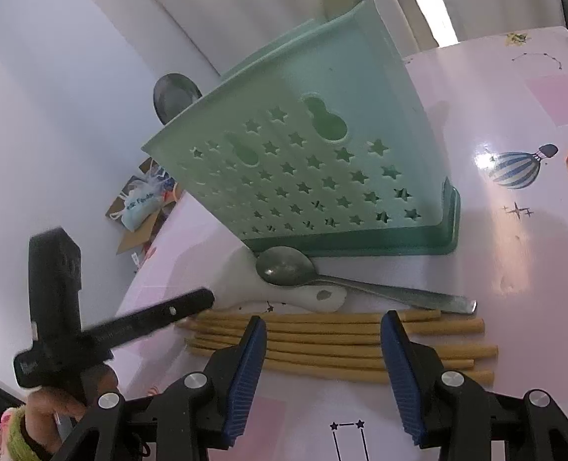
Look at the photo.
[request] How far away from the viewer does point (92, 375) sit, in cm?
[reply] around 15.2 cm
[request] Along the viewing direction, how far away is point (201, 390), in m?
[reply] around 0.074 m
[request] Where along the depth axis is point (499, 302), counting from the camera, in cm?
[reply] around 12.4 cm
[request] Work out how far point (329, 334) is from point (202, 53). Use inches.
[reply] around 52.7 in
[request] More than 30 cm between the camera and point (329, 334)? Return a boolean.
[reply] false
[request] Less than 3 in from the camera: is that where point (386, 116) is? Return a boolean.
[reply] false
